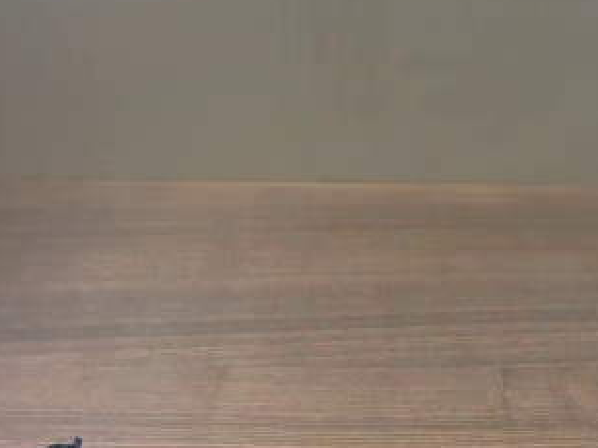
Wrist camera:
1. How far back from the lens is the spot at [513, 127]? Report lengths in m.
0.588
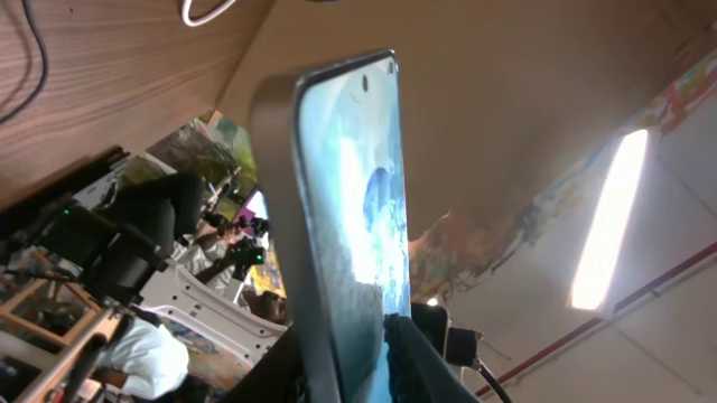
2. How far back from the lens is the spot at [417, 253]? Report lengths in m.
2.923
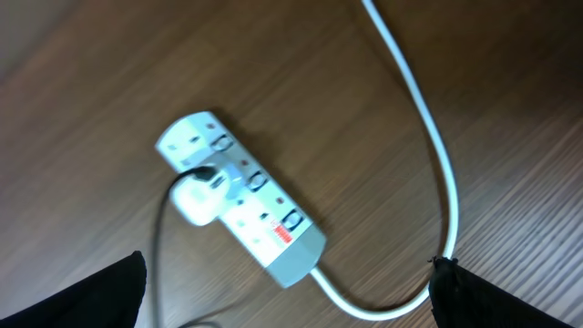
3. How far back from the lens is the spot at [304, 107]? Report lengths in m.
0.335
